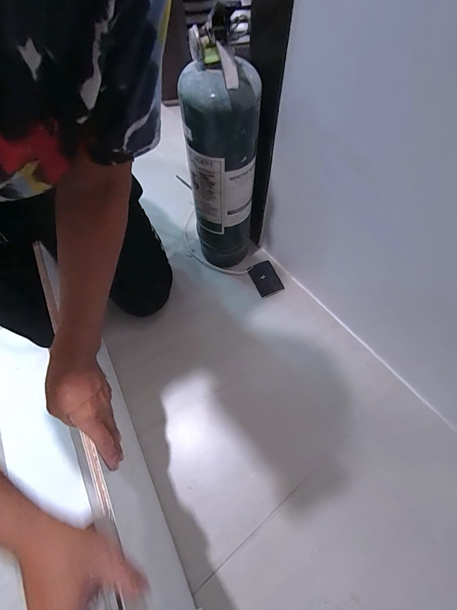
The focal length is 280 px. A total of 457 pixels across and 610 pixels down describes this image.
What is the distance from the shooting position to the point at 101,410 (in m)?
0.377

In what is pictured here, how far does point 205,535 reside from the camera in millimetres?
522

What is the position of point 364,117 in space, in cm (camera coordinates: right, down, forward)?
(15.7, -21.6, 32.8)

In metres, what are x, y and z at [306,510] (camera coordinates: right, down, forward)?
(0.144, 0.380, 0.527)

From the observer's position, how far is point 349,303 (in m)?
0.633

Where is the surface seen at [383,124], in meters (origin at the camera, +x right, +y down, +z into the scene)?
(0.166, -0.193, 0.305)

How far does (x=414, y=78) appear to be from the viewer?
0.783 feet

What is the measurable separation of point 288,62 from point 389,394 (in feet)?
2.007

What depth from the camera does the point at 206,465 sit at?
57.1 cm

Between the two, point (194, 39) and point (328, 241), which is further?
point (328, 241)

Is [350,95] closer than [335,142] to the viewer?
Yes

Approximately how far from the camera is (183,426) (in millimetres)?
602

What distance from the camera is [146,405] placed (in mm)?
610

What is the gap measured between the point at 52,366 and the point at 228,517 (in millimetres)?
424

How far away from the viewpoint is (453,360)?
18.73 inches

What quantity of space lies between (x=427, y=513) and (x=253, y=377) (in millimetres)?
377

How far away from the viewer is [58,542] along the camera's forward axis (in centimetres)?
27.1

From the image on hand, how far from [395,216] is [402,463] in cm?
44.3

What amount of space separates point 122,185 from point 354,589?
0.713 metres

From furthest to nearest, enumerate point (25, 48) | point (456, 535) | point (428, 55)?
point (456, 535), point (428, 55), point (25, 48)

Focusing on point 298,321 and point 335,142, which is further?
point 298,321

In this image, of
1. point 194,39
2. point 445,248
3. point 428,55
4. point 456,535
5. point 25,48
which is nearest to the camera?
point 25,48

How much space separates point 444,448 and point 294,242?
19.51 inches
